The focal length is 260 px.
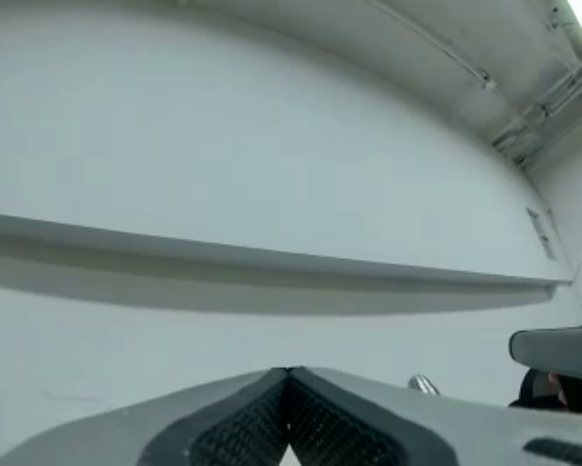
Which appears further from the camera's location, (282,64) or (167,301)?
(282,64)

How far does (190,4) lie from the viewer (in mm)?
1374

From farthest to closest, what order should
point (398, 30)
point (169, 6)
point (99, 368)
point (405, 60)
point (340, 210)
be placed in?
point (405, 60), point (398, 30), point (169, 6), point (340, 210), point (99, 368)

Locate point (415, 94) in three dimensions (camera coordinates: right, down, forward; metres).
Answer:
(1.129, -1.256, 2.129)

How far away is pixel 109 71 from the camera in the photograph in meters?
0.86

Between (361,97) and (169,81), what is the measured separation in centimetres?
117.2

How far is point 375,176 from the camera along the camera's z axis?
1.20 meters

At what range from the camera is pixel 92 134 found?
27.83 inches

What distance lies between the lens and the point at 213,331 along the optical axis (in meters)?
0.75

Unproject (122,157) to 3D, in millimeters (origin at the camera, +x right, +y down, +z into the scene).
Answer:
(-517, -236, 717)

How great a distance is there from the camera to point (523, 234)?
1844 mm

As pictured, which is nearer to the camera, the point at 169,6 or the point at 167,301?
the point at 167,301

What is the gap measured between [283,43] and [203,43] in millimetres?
618

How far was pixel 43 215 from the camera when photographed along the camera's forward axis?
0.54 meters

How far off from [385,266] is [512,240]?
1.46 m

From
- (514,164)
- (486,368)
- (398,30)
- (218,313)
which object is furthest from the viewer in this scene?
(514,164)

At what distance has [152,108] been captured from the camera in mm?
856

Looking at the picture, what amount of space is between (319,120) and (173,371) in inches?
47.17

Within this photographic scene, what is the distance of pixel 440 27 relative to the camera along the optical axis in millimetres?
1755

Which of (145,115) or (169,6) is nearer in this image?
(145,115)

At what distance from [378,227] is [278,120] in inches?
24.58

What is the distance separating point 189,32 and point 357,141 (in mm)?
1111

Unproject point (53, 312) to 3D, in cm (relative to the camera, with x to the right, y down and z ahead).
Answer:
(-66.9, 22.2, 57.8)
